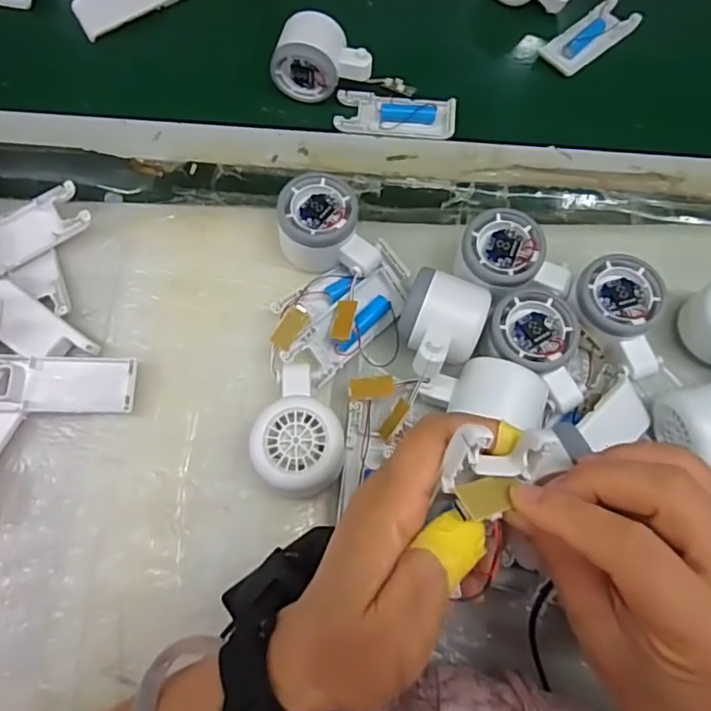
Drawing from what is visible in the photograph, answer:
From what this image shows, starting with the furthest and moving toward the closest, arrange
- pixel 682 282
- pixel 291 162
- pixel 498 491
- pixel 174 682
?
pixel 291 162, pixel 682 282, pixel 174 682, pixel 498 491

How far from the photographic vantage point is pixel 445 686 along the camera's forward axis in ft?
1.09

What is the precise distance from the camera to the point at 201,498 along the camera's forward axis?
0.40 m

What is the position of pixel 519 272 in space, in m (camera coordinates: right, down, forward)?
(0.114, -0.060, 0.405)

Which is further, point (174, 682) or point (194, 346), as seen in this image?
point (194, 346)

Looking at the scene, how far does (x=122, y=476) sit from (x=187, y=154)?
0.899ft

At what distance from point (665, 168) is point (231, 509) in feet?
1.46

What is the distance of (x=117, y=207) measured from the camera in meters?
0.47

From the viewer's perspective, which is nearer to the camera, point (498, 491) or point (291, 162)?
point (498, 491)

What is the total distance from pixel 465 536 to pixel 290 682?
0.310 feet

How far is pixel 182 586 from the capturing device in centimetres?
37.9

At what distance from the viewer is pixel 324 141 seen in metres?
0.49

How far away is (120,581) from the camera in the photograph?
0.38 metres

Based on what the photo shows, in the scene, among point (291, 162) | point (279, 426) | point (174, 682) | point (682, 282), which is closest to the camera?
point (174, 682)

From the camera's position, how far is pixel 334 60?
0.48 meters

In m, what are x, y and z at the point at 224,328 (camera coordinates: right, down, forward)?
(-0.097, -0.022, 0.428)

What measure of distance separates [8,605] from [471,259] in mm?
380

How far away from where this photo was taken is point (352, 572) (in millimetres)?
229

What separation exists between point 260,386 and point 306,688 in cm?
21.1

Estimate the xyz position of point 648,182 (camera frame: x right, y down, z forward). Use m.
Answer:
(0.245, -0.147, 0.480)

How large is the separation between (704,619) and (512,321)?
22.3 cm

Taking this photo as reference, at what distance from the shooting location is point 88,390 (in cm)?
41.2

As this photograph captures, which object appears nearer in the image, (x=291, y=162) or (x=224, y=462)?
(x=224, y=462)
